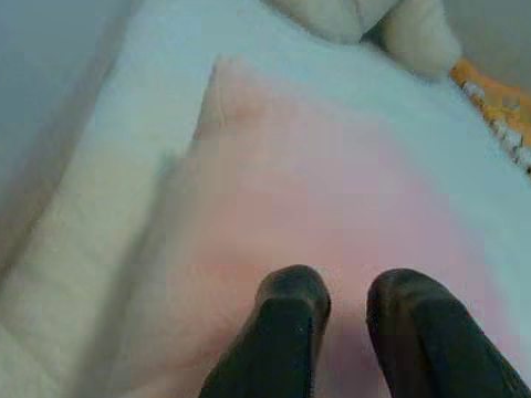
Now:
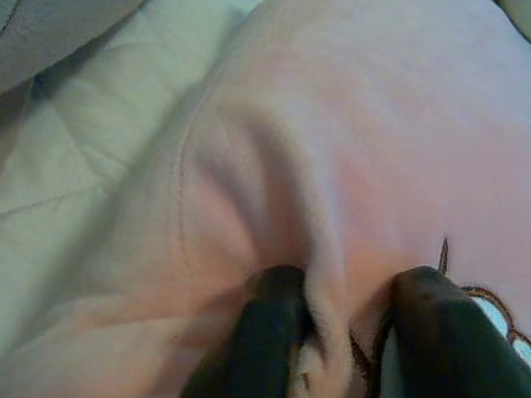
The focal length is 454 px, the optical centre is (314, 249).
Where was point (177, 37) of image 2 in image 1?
[81, 226]
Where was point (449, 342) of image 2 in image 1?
on the gripper
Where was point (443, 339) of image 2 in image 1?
on the gripper
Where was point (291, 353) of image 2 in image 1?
on the gripper
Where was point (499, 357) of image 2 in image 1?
on the gripper
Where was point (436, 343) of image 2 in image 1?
on the gripper
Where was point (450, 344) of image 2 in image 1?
on the gripper
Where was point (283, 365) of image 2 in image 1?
on the gripper
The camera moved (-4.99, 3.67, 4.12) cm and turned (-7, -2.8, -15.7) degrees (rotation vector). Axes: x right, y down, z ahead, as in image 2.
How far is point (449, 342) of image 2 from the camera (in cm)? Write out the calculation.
Match in image 1: it moves with the camera, so can't triangulate
Depth ≈ 7.0 cm
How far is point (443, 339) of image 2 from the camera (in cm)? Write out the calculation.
Match in image 1: it moves with the camera, so can't triangulate
Depth ≈ 7.1 cm
